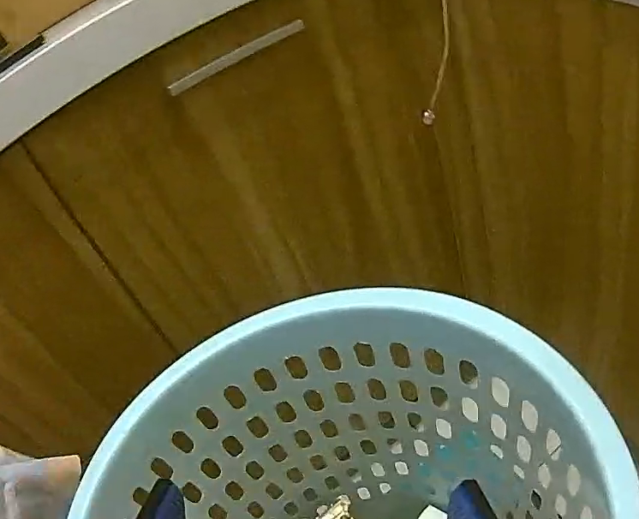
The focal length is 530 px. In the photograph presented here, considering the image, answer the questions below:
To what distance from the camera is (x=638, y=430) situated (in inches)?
26.10

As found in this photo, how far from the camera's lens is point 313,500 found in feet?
1.184

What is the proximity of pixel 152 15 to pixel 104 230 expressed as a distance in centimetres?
20.0

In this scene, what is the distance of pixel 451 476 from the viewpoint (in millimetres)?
337

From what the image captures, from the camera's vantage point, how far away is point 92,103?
0.408m

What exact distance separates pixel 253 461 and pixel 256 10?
38.3cm

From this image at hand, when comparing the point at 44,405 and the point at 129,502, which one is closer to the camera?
the point at 129,502

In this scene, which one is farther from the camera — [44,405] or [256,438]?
[44,405]

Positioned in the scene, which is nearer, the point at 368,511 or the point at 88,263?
the point at 368,511

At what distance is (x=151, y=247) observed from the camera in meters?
0.499

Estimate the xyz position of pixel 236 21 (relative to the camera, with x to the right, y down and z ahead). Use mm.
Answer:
(-73, -220, 444)

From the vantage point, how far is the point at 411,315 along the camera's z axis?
0.864 feet

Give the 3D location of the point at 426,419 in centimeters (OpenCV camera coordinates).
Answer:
(6.7, 9.7, 31.1)

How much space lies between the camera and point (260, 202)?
0.547 metres

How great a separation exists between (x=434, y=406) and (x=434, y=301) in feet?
0.251

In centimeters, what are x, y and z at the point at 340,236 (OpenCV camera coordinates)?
(2.5, -2.7, 62.4)

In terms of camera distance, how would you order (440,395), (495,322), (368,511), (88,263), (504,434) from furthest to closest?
1. (88,263)
2. (368,511)
3. (440,395)
4. (504,434)
5. (495,322)

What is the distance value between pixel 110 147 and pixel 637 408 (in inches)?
29.18

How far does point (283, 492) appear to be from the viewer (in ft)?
1.127

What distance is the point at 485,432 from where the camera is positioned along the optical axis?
0.278 meters

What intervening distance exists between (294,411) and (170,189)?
0.264 meters

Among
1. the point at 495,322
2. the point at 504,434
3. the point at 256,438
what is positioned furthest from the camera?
the point at 256,438

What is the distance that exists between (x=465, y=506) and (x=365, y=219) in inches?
21.42
